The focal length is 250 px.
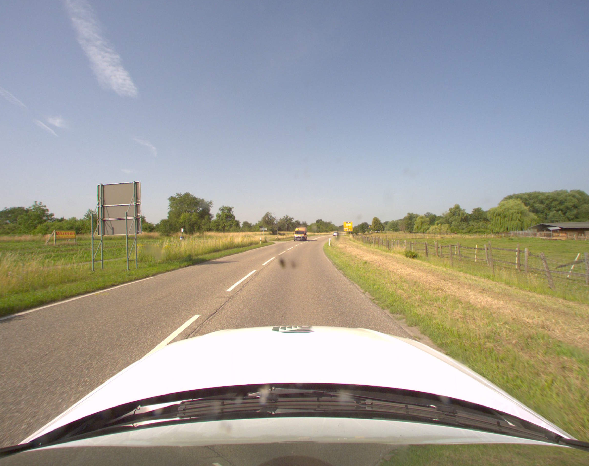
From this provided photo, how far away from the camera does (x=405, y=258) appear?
725 inches

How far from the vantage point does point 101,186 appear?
1146 cm

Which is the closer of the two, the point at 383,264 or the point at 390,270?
the point at 390,270

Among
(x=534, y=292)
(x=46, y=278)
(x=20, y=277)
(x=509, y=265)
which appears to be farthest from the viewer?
(x=509, y=265)

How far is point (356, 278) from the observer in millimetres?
8131

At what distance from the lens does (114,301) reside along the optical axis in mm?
5503

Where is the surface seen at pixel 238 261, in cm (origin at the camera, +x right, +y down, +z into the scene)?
(-318, 162, 1402)

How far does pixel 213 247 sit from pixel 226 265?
9.01 m

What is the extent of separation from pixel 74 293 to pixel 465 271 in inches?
609

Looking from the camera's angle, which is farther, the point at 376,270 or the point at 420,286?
the point at 376,270

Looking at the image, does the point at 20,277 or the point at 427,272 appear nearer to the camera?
the point at 20,277

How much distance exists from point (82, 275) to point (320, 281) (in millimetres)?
8327

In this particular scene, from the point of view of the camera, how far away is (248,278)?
8440mm

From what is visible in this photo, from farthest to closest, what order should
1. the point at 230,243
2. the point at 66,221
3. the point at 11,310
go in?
the point at 66,221
the point at 230,243
the point at 11,310

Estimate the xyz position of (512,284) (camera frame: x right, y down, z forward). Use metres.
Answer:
(8.25, 1.92, 9.58)

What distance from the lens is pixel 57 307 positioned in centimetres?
517

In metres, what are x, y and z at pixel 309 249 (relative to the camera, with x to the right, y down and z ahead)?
(1.48, 1.64, 25.51)

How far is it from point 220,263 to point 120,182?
6.00m

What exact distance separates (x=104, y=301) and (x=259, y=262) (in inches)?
327

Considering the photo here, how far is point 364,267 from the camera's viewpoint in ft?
34.0

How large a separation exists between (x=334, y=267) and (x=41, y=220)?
89594 millimetres

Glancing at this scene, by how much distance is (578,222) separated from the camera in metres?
67.5

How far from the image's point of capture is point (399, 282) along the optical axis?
7.32 m
